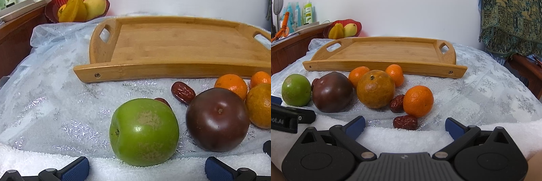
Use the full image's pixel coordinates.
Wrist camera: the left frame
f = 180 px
width of the green apple located at (x=144, y=130) in scene: 0.056 m
the green apple located at (x=144, y=130) camera range: 0.126 m
the empty bamboo tray located at (x=185, y=45) distance from viewpoint: 0.303 m
the empty bamboo tray located at (x=185, y=45) / the green apple located at (x=144, y=130) distance: 0.234 m
